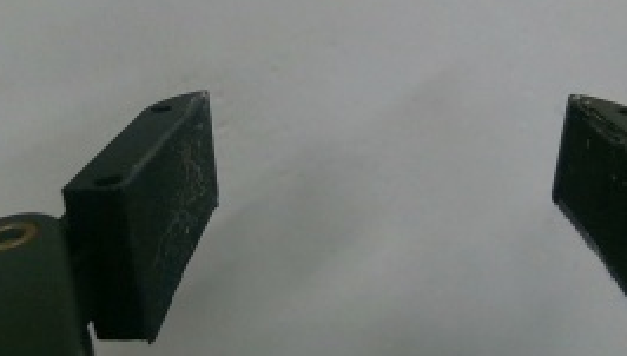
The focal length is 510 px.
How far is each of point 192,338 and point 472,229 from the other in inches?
3.08

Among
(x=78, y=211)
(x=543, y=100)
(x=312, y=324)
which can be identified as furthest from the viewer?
(x=543, y=100)

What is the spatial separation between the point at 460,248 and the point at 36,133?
118 mm

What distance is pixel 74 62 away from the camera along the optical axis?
0.146 m

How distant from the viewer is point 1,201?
13.4cm

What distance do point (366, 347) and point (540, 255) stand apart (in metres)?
0.055

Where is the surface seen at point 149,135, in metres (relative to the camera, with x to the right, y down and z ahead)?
(-0.027, -0.007, 0.087)

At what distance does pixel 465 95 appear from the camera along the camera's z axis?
0.152m

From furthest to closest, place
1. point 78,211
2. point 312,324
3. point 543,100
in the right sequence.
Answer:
point 543,100 > point 312,324 > point 78,211

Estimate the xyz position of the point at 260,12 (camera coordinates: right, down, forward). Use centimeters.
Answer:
(-1.6, -5.1, 15.5)

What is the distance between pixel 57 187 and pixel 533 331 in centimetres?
13.0

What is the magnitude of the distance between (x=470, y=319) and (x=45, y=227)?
0.337 feet

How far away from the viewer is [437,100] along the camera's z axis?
0.151 metres

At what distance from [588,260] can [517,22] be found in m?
0.079

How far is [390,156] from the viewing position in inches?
5.71

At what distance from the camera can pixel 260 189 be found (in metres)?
0.140

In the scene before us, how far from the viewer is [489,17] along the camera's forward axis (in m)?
0.161

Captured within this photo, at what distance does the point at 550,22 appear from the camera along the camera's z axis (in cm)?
16.3

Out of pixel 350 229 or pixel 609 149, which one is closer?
pixel 609 149

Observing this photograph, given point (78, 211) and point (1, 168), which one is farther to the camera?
point (1, 168)

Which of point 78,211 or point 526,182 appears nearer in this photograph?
point 78,211

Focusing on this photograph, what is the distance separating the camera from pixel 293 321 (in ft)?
0.429

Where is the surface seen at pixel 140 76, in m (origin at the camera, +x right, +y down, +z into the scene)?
(-0.049, -0.029, 0.146)
